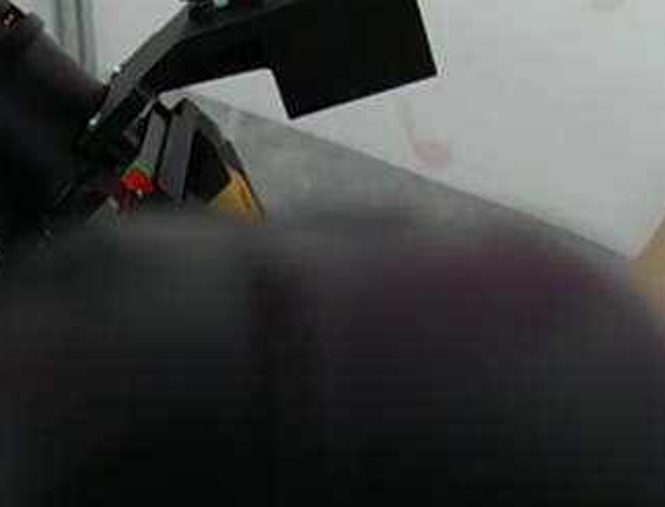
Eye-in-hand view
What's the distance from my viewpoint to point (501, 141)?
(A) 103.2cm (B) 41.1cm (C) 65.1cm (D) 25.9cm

(C) 65.1cm

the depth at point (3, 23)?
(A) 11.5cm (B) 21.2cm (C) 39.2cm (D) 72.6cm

(B) 21.2cm

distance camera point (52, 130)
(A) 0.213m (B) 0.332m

(A) 0.213m

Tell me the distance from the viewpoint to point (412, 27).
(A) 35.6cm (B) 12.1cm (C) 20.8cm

(C) 20.8cm

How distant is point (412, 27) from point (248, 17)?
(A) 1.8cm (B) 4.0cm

(B) 4.0cm

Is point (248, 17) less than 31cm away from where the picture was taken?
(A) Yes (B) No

(A) Yes

